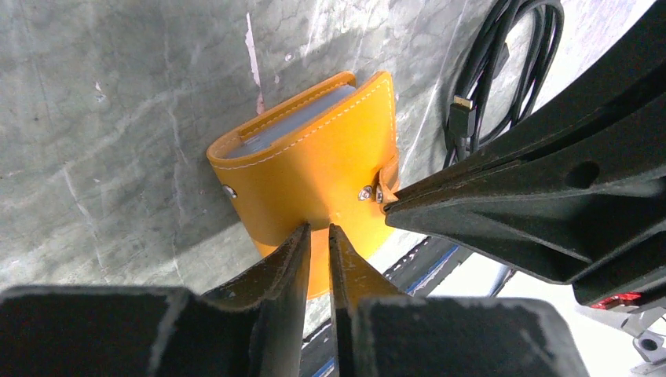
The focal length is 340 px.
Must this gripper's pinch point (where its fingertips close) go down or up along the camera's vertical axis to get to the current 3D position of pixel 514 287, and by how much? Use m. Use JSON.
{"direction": "down", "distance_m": 0.231}

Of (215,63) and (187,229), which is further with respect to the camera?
(187,229)

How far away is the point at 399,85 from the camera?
0.601 ft

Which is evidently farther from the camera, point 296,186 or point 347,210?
point 347,210

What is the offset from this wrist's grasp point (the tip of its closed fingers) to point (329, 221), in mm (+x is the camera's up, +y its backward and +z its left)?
(4, -3, -5)

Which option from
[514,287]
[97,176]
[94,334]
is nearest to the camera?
[94,334]

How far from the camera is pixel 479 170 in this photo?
12.9 centimetres

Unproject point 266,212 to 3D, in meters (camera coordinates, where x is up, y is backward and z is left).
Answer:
(-0.008, -0.132, 0.025)

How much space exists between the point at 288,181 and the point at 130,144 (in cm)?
5.2

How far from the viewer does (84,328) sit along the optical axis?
0.031 metres

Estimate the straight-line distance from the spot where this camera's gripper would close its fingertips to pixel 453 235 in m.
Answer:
0.061

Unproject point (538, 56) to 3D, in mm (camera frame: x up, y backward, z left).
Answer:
(117, -291, -179)

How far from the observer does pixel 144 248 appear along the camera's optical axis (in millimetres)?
125

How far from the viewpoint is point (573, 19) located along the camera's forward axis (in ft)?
1.070

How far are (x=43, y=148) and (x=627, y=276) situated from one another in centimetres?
18.3

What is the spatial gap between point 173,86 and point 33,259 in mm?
67

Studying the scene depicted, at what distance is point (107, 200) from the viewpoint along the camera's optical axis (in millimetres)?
108

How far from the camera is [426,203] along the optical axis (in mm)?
140

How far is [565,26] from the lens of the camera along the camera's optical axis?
1.043 ft

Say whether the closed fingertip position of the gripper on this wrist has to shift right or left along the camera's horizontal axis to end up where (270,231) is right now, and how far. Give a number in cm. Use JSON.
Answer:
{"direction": "left", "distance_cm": 1.9}

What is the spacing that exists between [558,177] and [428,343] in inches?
3.86

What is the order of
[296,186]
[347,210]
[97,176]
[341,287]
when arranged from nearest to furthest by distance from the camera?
[341,287]
[97,176]
[296,186]
[347,210]

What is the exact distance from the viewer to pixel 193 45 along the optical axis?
0.339ft

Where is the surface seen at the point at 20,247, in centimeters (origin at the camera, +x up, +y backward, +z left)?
(-1.7, -9.7, 9.0)

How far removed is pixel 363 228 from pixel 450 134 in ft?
0.355

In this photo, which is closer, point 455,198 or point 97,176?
point 97,176

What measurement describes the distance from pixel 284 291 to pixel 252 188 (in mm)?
51
